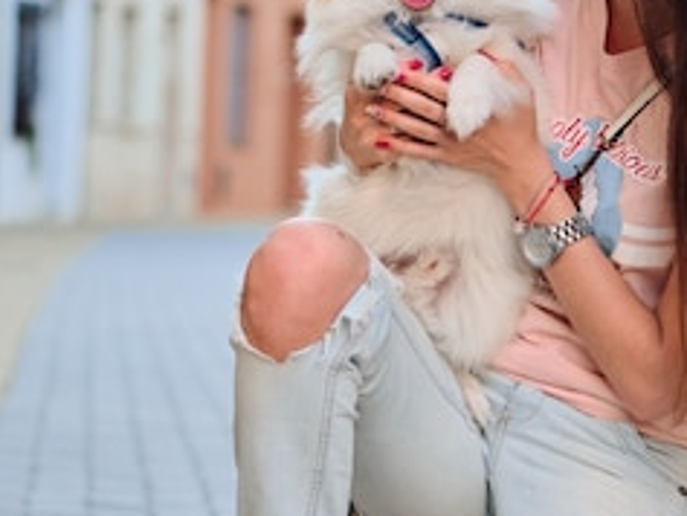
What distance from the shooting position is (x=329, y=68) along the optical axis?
4.45m

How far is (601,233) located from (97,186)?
34.8 meters

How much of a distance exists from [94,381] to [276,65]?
36.7 m

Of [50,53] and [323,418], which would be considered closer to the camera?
[323,418]

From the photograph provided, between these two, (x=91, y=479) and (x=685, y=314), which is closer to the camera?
(x=685, y=314)

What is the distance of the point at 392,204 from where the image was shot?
4.31 meters

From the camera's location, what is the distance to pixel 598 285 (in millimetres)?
4132

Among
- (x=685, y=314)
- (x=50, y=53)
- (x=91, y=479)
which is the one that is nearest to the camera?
(x=685, y=314)

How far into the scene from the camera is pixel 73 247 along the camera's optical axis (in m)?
26.1

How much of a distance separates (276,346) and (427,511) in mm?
362

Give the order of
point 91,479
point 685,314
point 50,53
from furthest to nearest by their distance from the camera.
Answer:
point 50,53
point 91,479
point 685,314

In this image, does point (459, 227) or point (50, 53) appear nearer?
point (459, 227)

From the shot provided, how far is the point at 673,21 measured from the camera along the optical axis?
4161mm

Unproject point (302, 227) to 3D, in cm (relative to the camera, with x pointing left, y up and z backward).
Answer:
(5, 4, -417)

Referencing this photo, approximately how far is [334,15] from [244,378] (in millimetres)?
568

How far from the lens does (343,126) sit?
442cm

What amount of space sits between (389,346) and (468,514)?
278 mm

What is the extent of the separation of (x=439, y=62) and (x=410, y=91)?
92 mm

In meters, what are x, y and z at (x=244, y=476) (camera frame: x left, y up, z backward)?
(0.13, -0.29, -4.17)

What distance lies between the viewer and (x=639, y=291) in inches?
168

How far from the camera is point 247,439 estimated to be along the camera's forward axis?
4155 millimetres

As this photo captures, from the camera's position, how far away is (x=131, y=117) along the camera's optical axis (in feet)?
135

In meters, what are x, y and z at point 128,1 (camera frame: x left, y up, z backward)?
(2.87, 3.44, -41.68)
